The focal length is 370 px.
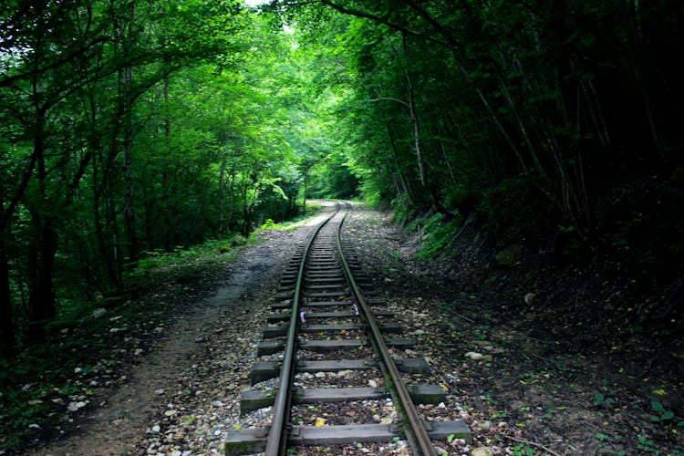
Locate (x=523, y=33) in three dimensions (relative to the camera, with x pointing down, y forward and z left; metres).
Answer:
(-3.10, 5.95, -2.88)

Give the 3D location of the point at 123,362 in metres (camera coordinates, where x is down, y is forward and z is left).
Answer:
(1.75, 4.86, 2.84)

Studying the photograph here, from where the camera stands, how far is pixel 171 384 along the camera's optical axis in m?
4.29

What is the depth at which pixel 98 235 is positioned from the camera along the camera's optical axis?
25.9ft

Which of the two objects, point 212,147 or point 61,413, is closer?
point 61,413

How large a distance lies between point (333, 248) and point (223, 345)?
7.04 metres

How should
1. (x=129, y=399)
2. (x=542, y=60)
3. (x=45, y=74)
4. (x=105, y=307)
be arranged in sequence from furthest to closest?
(x=105, y=307) → (x=45, y=74) → (x=542, y=60) → (x=129, y=399)

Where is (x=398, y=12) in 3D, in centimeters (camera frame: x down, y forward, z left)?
(-338, 586, -88)

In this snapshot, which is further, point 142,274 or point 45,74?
point 142,274

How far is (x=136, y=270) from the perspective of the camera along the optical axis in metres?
10.1

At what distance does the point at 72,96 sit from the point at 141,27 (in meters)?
1.78

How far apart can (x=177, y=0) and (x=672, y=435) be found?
10.6m

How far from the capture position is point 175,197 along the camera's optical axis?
15.0m

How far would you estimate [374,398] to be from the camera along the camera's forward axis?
3.59 m

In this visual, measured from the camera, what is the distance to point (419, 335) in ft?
17.2

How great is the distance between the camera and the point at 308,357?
4.55 m

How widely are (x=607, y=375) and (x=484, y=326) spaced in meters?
1.82

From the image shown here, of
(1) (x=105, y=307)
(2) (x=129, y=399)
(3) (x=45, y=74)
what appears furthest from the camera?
(1) (x=105, y=307)

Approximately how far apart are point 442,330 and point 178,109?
1024 cm

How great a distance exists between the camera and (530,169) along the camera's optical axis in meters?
6.46

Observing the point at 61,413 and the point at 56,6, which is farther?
the point at 56,6

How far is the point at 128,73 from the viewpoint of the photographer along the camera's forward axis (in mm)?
8547

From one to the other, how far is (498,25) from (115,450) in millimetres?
6621
